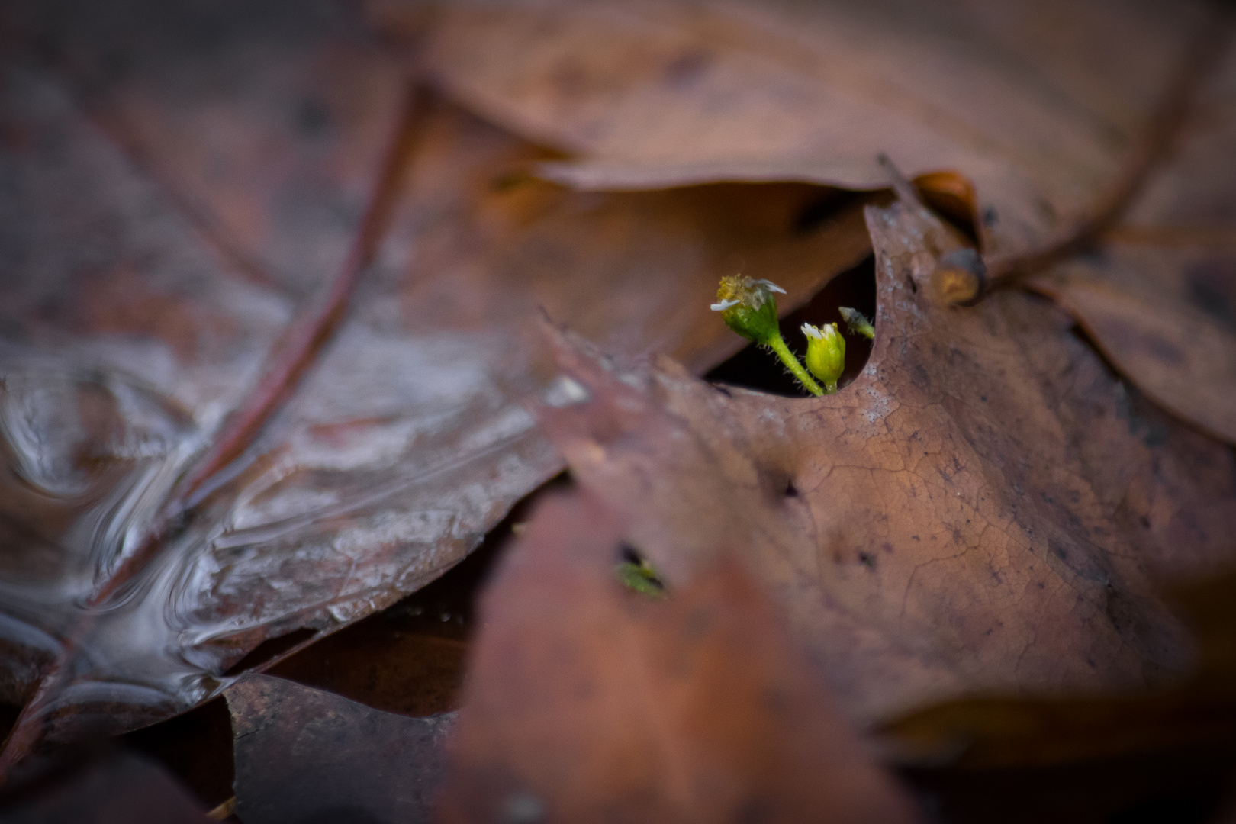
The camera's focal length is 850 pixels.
The green plant sprout @ 759,320 width?

roughly 0.5 centimetres

What's the range from the camera to the green plant sprout @ 759,320?

roughly 7.4 centimetres

